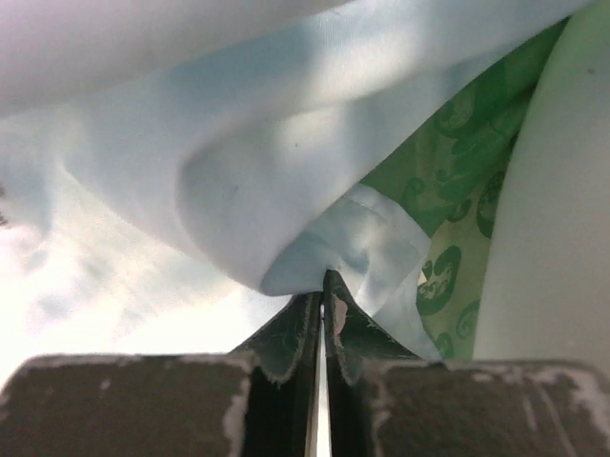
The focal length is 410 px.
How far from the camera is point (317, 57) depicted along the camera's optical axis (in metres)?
0.144

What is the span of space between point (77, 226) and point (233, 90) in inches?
2.96

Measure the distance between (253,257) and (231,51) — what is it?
72 millimetres

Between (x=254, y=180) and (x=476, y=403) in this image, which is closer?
(x=476, y=403)

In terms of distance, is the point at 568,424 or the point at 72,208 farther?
the point at 72,208

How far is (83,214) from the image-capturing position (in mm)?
154

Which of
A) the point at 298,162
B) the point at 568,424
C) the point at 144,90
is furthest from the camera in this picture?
the point at 298,162

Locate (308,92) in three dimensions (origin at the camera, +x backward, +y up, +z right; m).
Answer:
(-0.149, 0.049, 0.001)

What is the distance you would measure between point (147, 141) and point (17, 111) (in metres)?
0.038

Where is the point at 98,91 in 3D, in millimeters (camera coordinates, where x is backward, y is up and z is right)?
(-139, 45, -68)

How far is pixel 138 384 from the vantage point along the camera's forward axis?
3.3 cm

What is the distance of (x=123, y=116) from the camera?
0.143 meters

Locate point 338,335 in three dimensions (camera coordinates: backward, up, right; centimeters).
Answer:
(-8.9, -2.3, 0.7)

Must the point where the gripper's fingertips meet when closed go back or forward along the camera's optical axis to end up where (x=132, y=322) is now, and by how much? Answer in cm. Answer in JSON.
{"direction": "forward", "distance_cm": 2.5}

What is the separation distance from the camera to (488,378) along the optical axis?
0.032 m

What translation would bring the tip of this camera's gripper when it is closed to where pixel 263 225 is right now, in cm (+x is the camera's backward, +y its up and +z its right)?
(-0.8, 2.0, -2.2)

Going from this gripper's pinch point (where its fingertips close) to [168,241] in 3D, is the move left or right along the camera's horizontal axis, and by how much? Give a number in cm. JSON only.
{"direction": "left", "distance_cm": 5.9}

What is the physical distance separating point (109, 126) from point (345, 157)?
8.7 centimetres

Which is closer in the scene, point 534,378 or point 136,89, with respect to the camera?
point 534,378

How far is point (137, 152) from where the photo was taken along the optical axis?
0.146m

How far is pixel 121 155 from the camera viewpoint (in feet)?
0.482

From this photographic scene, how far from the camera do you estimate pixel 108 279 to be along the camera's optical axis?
6.42 inches

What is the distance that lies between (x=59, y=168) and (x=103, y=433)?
0.462 ft

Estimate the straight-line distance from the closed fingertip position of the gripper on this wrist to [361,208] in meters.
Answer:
0.056

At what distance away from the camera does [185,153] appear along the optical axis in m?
0.143

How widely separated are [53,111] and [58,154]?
0.014m

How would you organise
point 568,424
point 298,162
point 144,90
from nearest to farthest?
point 568,424, point 144,90, point 298,162
